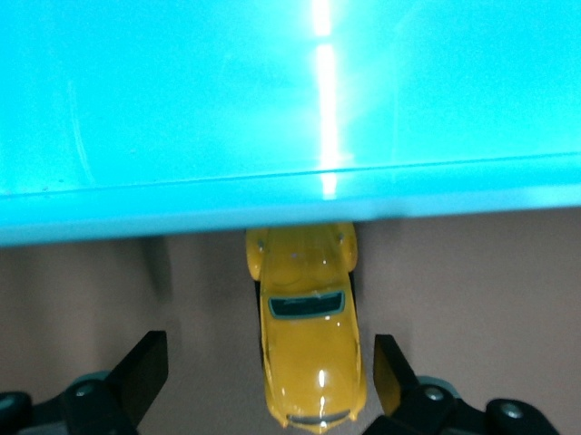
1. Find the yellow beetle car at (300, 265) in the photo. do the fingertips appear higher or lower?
lower
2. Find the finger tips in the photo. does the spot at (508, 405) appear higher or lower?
lower
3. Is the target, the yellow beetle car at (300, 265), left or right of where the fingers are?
right
